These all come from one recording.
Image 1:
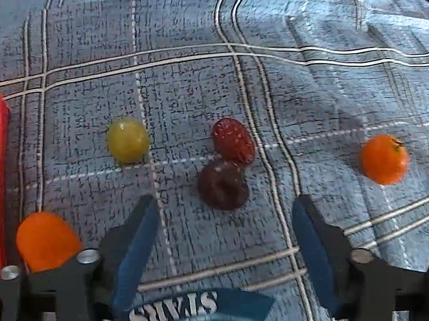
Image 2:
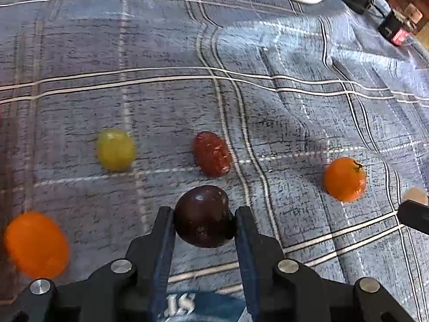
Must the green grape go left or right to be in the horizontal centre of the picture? Right
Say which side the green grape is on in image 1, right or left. Left
